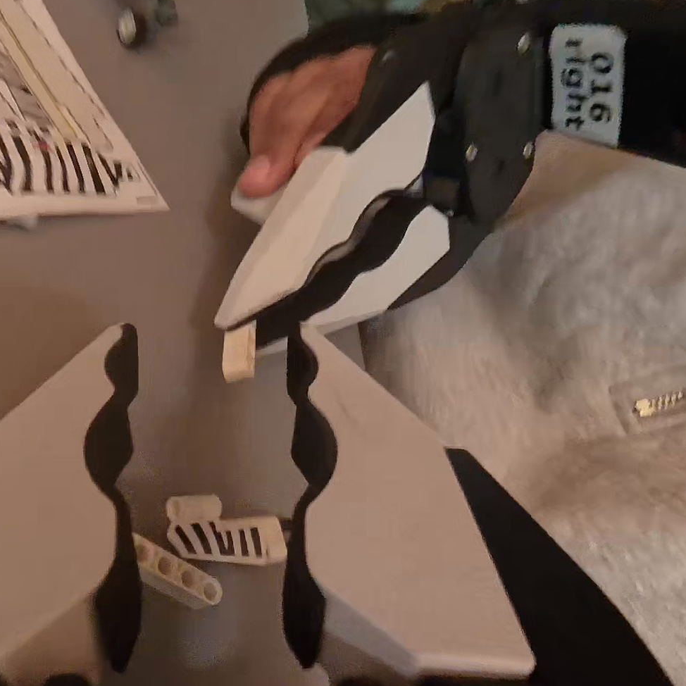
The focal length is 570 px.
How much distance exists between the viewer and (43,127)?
7.52 inches

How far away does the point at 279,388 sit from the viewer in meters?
0.232

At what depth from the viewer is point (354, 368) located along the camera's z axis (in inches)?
4.68

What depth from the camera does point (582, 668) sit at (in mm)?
67

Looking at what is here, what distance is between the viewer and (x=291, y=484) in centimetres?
21.0

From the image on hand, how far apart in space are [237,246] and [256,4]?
270 mm

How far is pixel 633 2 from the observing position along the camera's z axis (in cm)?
21.9

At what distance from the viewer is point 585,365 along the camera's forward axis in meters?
0.267

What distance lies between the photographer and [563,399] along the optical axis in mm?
264

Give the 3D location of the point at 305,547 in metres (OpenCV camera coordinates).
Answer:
(-0.006, 0.028, 0.075)

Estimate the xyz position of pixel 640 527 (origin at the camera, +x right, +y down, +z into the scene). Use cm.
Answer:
(9.4, 6.2, 20.8)

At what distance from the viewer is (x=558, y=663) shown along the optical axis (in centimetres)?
6.7

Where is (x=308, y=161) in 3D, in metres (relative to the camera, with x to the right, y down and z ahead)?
(-0.013, -0.056, 0.186)
